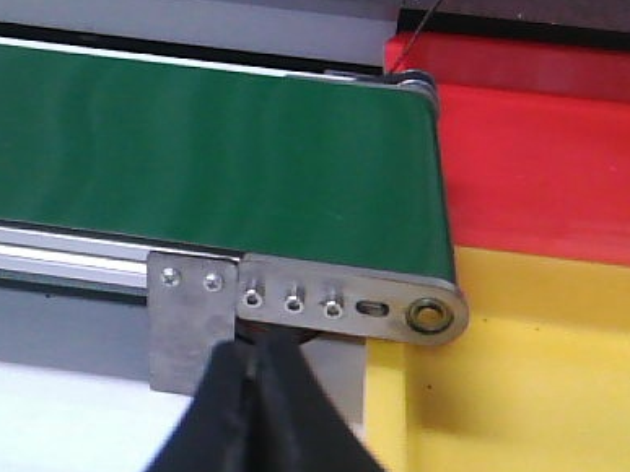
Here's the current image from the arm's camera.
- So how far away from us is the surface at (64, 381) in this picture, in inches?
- 12.7 in
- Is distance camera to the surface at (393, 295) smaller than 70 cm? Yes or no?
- Yes
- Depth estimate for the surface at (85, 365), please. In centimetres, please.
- 33.0 cm
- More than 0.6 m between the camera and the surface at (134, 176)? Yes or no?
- No
